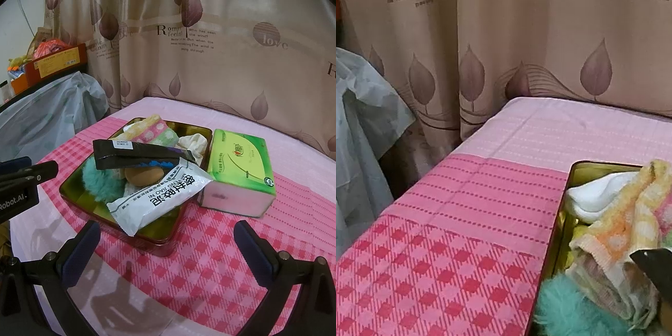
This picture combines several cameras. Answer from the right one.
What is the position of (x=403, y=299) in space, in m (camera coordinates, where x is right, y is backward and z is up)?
(-0.084, -0.266, -0.103)

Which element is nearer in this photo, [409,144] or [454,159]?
[454,159]

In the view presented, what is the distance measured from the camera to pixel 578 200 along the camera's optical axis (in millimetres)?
274

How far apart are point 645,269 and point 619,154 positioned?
0.30m

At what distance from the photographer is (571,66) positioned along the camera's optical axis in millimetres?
544

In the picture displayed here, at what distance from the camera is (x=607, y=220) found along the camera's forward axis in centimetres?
22.6

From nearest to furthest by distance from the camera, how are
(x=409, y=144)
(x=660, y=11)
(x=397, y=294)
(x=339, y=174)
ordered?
(x=397, y=294) < (x=660, y=11) < (x=339, y=174) < (x=409, y=144)

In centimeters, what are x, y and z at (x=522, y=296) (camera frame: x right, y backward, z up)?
(1.4, -25.9, -9.8)

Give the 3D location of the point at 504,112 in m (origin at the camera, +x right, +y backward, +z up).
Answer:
(0.001, -0.570, 0.091)

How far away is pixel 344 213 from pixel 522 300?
576 mm

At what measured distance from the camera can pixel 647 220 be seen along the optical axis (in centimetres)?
20.1

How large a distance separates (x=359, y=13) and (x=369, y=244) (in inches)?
23.50

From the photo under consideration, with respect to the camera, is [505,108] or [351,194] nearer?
[505,108]

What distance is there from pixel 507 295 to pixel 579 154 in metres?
0.23

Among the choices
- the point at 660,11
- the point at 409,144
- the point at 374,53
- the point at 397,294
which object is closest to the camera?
the point at 397,294

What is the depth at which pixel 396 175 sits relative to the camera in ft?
3.04

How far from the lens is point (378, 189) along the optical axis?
83.6 cm

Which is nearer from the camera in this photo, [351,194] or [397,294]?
[397,294]

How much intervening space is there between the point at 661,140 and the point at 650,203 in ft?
0.85

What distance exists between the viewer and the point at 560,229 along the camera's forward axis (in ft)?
0.84

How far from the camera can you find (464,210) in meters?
0.36

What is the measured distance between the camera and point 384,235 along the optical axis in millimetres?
338

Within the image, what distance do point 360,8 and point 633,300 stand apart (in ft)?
2.54
